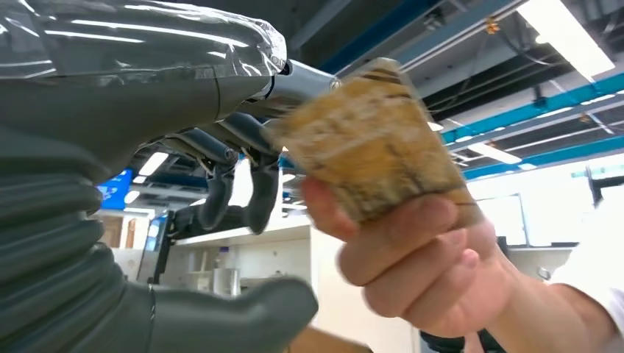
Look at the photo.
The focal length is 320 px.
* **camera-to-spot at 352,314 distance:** 43 cm
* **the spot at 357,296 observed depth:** 44 cm
